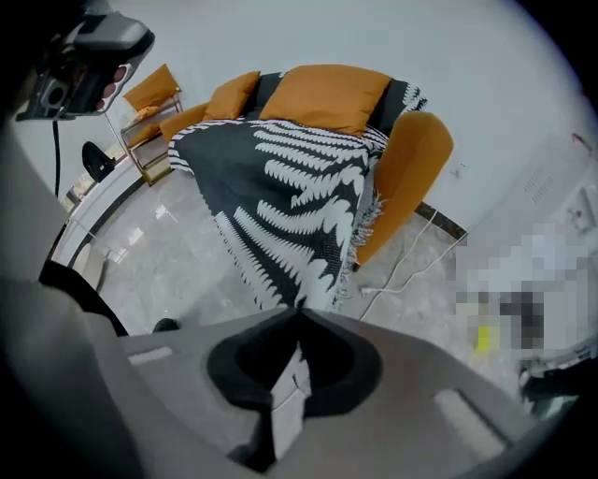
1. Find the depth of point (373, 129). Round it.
47 cm.
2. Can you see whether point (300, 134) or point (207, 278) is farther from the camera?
Point (207, 278).
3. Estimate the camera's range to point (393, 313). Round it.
46 cm.
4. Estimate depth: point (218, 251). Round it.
56 cm.
